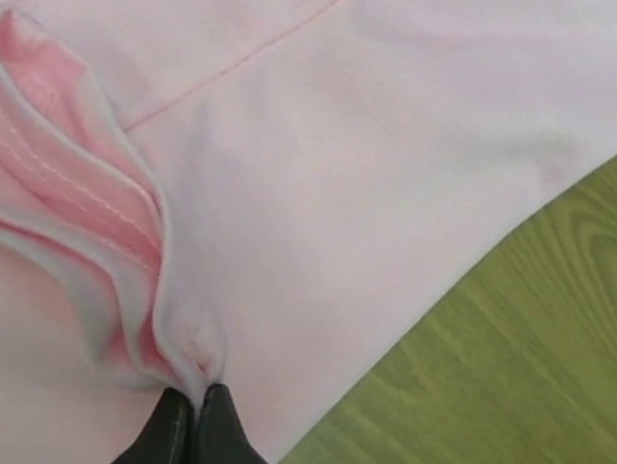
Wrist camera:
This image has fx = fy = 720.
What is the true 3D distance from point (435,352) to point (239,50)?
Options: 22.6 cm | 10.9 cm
10.9 cm
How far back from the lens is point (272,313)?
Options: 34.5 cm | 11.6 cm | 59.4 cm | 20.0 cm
20.0 cm
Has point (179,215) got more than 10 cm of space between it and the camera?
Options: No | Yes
Yes
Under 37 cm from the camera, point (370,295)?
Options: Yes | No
Yes
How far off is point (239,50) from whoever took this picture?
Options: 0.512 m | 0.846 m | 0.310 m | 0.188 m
0.188 m
